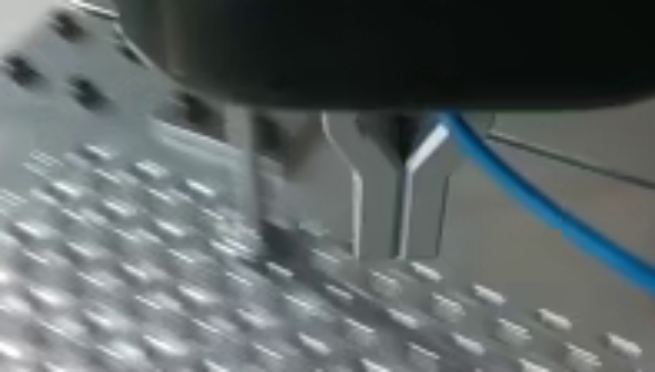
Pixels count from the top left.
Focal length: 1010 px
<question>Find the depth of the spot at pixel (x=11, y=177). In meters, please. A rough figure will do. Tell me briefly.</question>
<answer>The spot at pixel (x=11, y=177) has a depth from the camera of 0.34 m.</answer>
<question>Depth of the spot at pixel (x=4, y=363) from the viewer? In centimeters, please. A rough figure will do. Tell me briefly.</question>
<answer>In camera coordinates, the spot at pixel (x=4, y=363) has a depth of 29 cm.</answer>
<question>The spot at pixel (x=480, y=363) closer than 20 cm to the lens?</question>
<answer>Nope.</answer>
